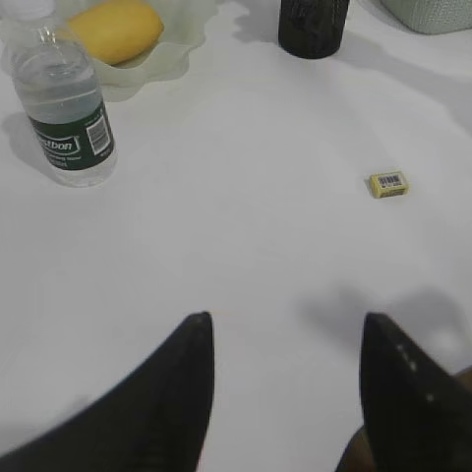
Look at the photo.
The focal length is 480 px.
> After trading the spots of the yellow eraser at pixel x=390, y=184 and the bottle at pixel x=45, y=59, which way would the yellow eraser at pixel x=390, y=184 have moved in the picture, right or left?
Left
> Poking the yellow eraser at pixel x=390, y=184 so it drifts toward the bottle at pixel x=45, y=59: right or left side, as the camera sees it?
Right
